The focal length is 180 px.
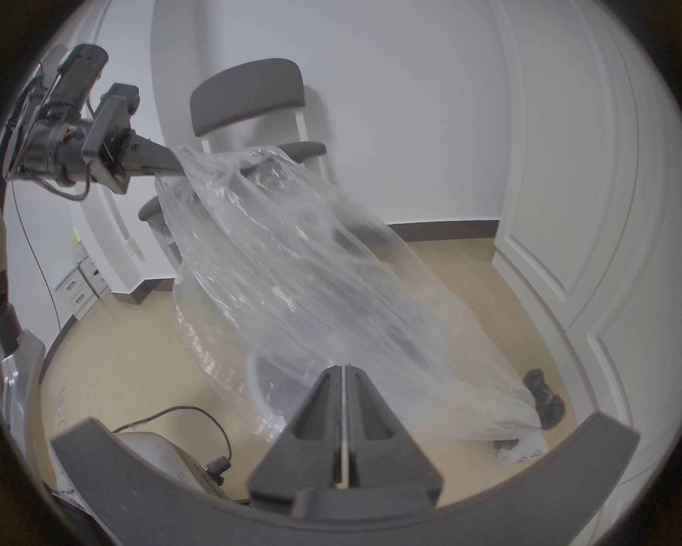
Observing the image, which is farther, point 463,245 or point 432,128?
point 463,245

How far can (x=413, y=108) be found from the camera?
1.615ft

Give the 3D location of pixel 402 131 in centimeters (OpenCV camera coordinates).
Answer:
(22.6, -51.5, 54.9)

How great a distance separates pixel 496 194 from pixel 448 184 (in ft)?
0.793

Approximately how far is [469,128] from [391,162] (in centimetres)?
34.2

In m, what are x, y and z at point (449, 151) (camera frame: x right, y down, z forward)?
(0.414, -0.466, 0.562)

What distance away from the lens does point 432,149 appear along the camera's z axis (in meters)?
0.572

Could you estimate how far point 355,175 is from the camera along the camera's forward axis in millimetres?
673

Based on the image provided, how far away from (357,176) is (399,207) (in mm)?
213

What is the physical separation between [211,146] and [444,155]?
864 mm

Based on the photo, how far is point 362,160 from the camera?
63.6 cm

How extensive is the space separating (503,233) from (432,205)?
0.309 meters

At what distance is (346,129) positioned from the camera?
56.8 cm

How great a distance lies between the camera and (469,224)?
0.722 meters

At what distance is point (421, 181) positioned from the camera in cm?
65.3

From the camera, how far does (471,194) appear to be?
645 millimetres

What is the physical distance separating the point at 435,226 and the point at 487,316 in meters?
0.459

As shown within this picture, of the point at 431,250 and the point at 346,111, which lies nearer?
the point at 346,111

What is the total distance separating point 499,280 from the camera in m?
0.523

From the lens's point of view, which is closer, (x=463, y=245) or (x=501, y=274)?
(x=501, y=274)

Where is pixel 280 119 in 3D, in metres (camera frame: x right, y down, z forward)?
(-0.231, -0.583, 0.555)
